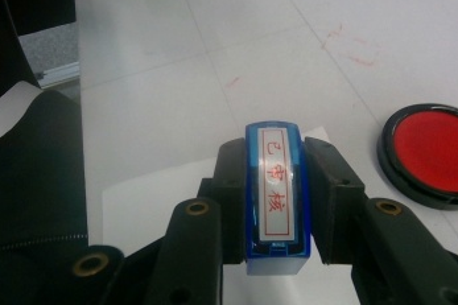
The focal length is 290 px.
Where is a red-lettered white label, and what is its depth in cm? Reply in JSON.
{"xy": [275, 170], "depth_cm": 8.9}
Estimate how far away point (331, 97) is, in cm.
21.0
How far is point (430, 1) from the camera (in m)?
0.26
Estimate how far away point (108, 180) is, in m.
0.19
